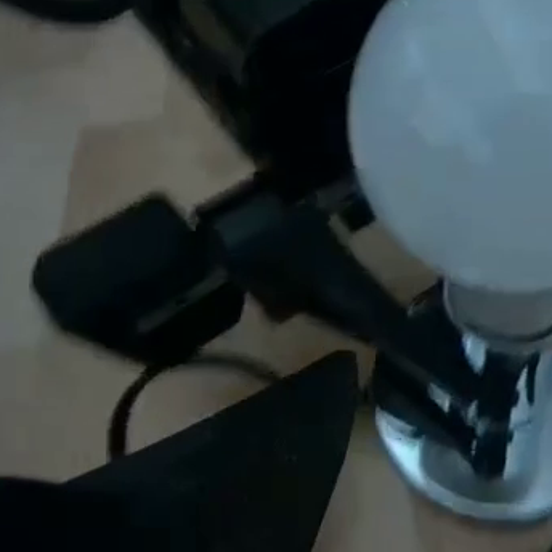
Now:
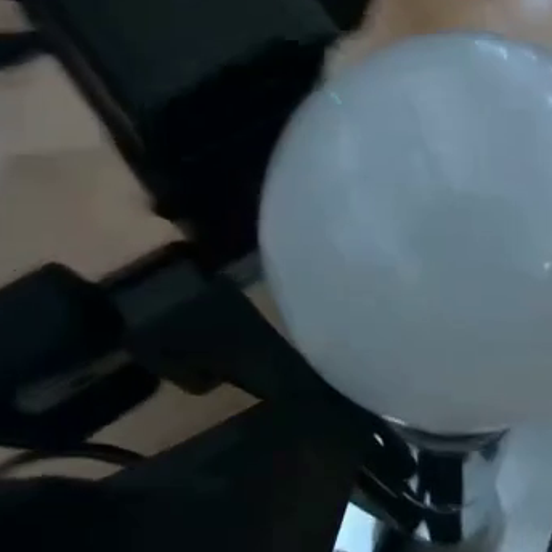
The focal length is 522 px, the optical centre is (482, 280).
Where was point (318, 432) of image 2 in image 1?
on the gripper
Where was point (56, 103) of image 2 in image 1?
[116, 76]
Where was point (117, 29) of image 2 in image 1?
out of view
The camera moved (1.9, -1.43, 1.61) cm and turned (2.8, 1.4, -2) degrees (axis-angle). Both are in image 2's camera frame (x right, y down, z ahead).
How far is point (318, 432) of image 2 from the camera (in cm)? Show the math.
In image 1: it moves with the camera, so can't triangulate
Depth by eye ≈ 7.8 cm
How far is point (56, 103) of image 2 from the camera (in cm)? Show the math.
In image 1: (116, 76)
Lens distortion: too large to triangulate
Depth by eye ≈ 28.8 cm
